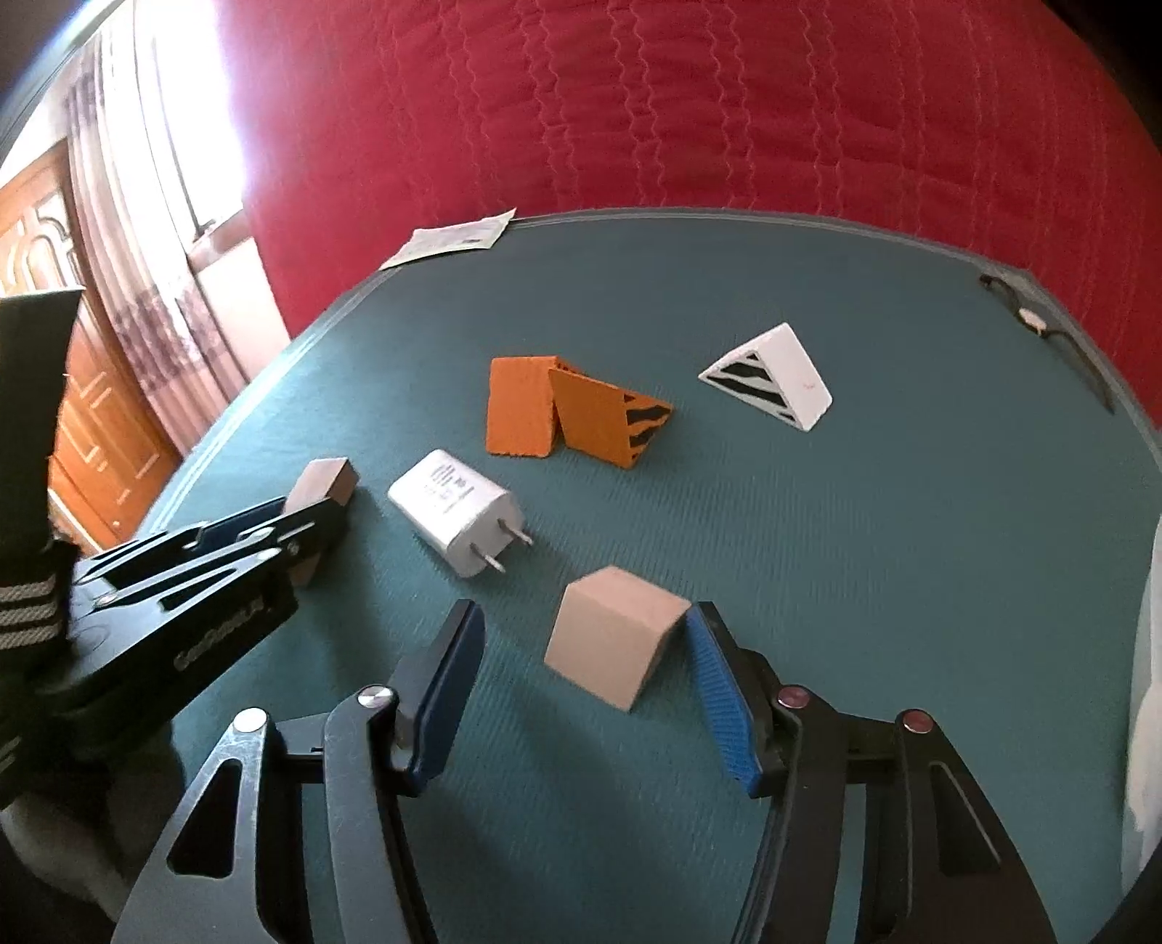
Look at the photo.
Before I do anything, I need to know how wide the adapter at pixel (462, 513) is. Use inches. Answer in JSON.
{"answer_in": 1.1}
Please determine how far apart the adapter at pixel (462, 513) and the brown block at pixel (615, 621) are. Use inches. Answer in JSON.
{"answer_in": 2.3}
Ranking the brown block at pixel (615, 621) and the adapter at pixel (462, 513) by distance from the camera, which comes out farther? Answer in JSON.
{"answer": "adapter"}
